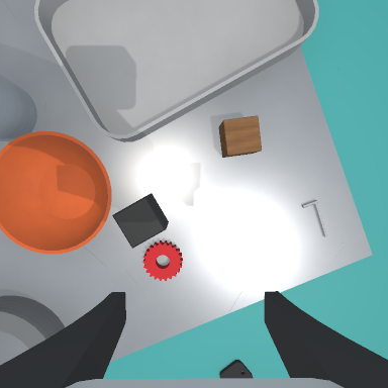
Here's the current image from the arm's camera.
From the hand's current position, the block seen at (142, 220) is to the left.
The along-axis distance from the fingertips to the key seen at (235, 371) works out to 12 cm.
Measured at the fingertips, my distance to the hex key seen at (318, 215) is 17 cm.
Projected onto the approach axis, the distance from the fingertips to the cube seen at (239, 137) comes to 8 cm.
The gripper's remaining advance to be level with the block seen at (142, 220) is 8 cm.
